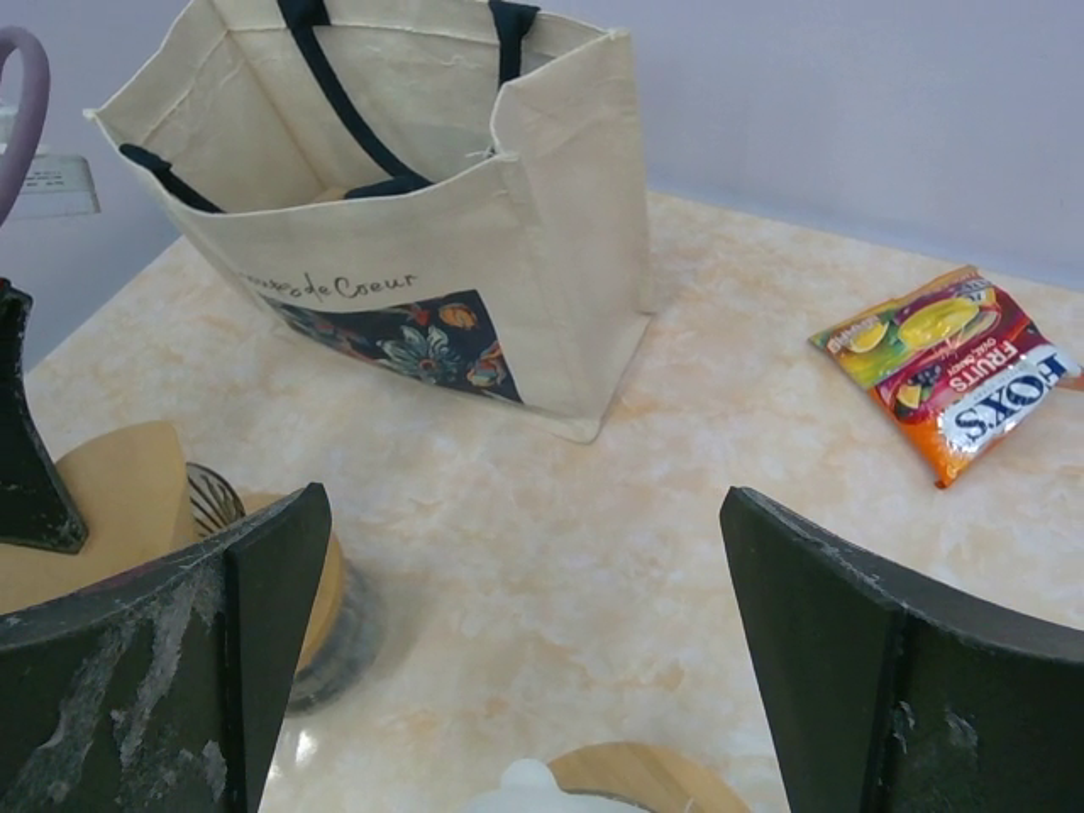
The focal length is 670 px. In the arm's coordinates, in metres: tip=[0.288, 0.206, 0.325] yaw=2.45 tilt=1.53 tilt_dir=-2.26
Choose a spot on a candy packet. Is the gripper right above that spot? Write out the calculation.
Candy packet: pixel (954, 359)
Where the gripper would land: (605, 760)
Gap right in the picture ≈ 0.261 m
Gap up in the picture ≈ 0.232 m
Picture right, in the arm's axes = (cos(yaw), sin(yaw)) = (cos(2.45), sin(2.45)) = (-0.770, 0.638)
Picture up, in the arm's axes = (-sin(yaw), cos(yaw)) = (-0.638, -0.770)
Move = gap right × picture right + gap up × picture up = 0.261 × (-0.770, 0.638) + 0.232 × (-0.638, -0.770) = (-0.349, -0.012) m
Target = tip + move = (0.288, 0.206) + (-0.349, -0.012) = (-0.061, 0.194) m
Length of the move = √((-0.349)² + (-0.012)²) = 0.349 m
Lined up (within 0.02 m)? 0.349 ≥ 0.02, so no
